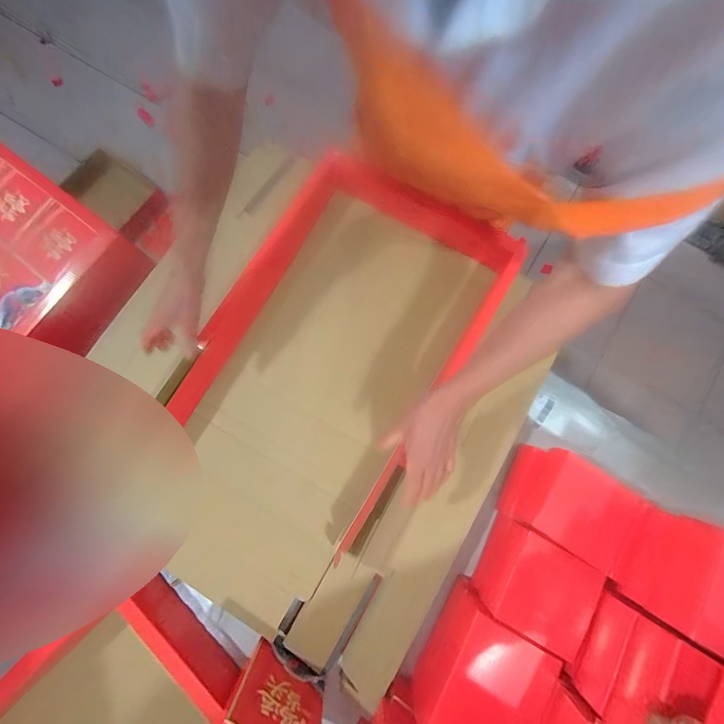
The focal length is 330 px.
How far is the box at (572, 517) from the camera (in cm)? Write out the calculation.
Opposite edges: (509, 469), (627, 536)
True size ≈ 21.2 cm
Size in pixels = sqrt((627 - 509)^2 + (536 - 469)^2) = 136 px
Depth = focal length * true size / size in pixels = 330 * 21.2 / 136 = 51.4 cm
